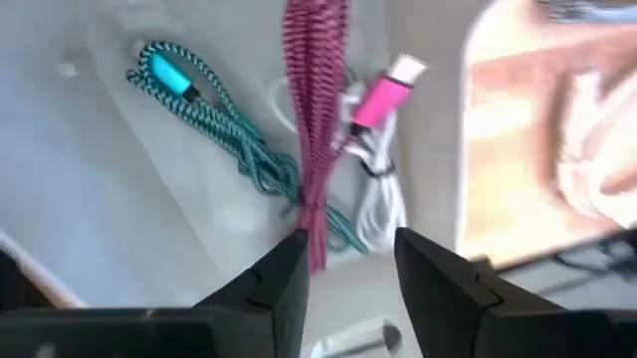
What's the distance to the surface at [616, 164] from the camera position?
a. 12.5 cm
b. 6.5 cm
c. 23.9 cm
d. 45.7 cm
c.
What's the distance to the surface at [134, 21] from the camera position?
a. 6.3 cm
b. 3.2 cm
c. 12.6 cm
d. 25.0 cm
c.
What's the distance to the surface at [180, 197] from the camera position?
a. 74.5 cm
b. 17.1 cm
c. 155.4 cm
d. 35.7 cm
b.
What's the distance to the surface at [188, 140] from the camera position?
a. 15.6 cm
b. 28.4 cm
a.
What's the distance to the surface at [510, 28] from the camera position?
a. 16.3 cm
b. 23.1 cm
a.
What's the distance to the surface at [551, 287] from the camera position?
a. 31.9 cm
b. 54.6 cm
a.
